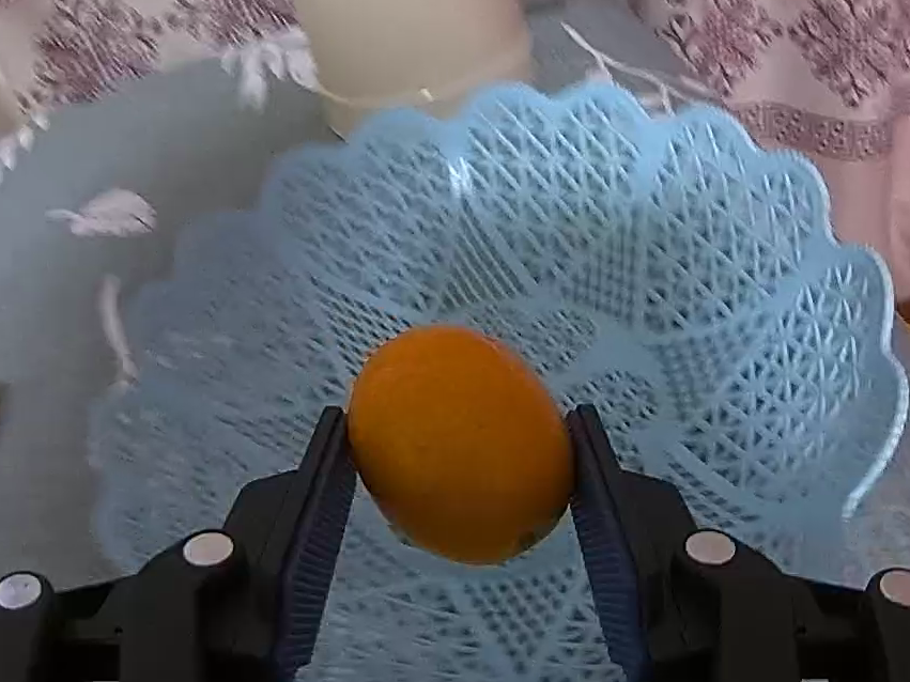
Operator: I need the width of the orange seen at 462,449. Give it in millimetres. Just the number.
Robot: 34
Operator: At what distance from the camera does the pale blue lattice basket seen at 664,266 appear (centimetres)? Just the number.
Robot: 21.3
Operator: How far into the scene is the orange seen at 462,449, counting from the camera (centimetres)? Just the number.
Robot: 10.1
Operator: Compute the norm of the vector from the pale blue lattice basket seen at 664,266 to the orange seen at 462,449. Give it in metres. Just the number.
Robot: 0.134
